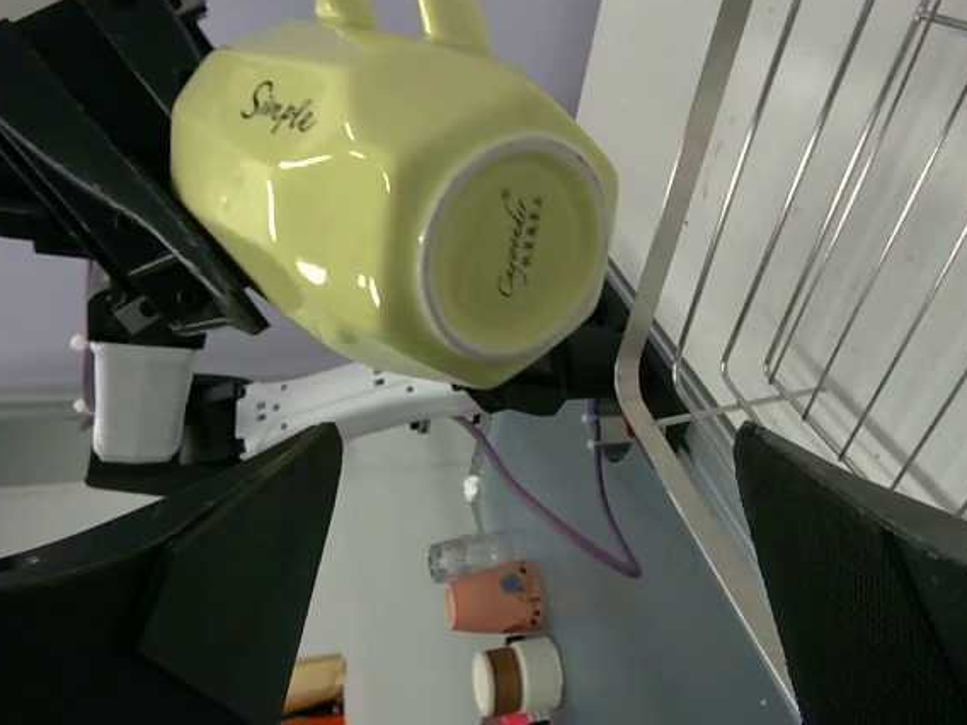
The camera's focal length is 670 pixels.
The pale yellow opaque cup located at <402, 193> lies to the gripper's left.
